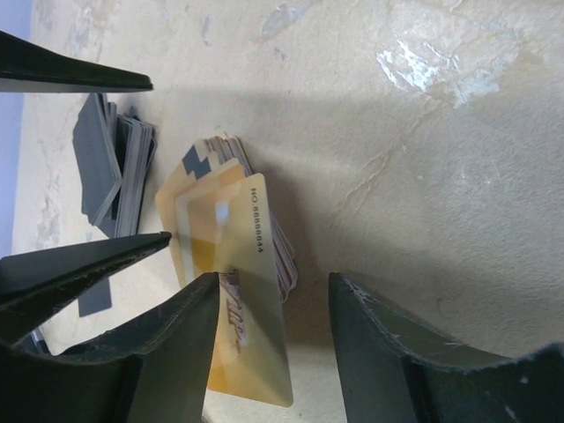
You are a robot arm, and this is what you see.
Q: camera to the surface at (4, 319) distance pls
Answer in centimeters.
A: Its depth is about 12.6 centimeters.
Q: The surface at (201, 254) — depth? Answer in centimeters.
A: I'd say 17.1 centimeters.
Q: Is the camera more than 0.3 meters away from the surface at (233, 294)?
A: No
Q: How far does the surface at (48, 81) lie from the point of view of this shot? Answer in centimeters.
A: The camera is 13.6 centimeters from the surface at (48, 81).
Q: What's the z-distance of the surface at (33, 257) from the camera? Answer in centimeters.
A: I'd say 16.9 centimeters.
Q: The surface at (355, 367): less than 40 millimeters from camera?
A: No
